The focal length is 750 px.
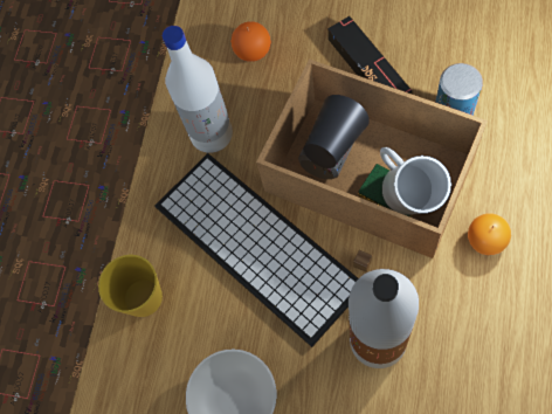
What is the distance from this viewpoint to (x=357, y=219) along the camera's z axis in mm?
1186

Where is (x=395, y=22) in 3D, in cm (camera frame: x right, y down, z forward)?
(22.0, -33.7, 136.4)

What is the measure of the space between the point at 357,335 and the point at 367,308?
96 mm

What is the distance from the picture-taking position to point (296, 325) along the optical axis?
1.163 metres

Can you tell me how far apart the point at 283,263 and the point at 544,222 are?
42.4 centimetres

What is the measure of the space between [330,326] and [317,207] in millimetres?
195

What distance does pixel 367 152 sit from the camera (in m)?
1.271

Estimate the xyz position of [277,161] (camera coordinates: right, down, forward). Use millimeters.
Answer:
(3, -75, 1245)

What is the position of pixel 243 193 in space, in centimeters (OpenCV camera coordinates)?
(-5.4, -2.2, 125.4)

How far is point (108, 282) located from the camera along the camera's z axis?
116.3 cm

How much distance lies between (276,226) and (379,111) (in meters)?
0.260

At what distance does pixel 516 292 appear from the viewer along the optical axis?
116.2 centimetres

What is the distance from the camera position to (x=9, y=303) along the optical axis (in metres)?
2.033

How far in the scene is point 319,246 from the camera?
120.9 centimetres

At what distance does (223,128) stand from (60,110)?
114.5 centimetres

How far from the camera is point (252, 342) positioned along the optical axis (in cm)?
117.5

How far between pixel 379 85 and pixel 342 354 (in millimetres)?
426

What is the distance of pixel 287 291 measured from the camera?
3.875ft
